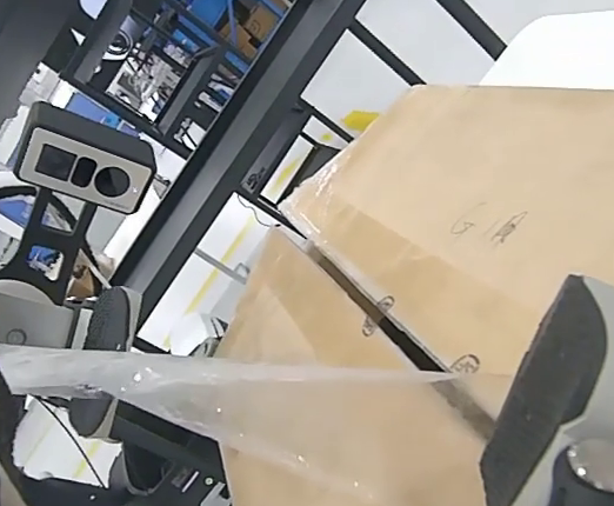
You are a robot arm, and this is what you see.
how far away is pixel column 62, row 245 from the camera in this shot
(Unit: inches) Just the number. 12.4
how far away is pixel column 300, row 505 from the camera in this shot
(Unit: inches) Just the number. 9.1
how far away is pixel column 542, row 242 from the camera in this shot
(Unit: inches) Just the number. 7.5
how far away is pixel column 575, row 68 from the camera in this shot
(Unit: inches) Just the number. 20.2
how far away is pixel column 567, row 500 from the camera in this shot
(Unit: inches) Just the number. 2.8
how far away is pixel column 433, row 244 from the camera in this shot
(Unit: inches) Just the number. 9.4
